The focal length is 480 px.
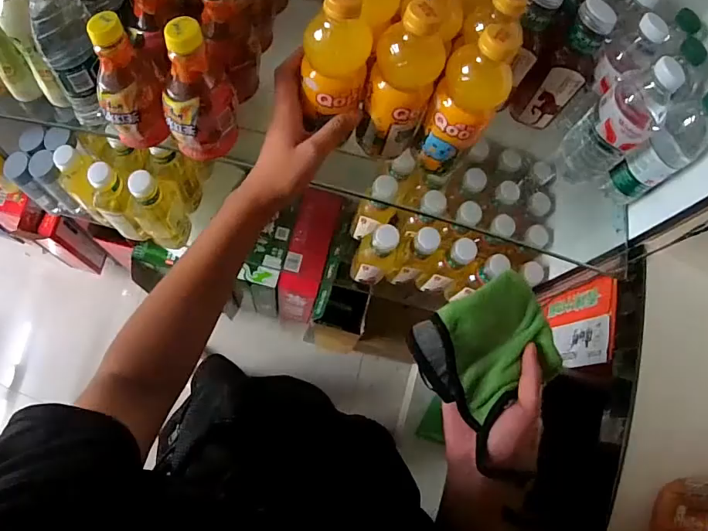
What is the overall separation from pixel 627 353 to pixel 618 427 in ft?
0.322

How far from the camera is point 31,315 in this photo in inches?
58.78

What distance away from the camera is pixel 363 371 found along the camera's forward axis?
1642mm

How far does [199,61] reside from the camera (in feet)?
1.225

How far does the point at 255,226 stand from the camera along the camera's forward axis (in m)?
0.446

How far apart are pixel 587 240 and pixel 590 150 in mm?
222

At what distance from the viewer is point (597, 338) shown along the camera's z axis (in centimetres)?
63.2

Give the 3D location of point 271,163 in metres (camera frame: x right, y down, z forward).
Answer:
(-0.076, -0.096, 0.435)

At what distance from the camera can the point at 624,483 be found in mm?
452

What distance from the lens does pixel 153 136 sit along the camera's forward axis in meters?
0.484

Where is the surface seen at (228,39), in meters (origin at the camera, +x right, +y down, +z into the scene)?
(-0.123, -0.231, 0.431)

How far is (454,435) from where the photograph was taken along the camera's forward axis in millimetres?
433

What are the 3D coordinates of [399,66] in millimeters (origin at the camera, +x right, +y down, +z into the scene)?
(41, -169, 379)

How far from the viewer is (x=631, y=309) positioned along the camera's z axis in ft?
1.842
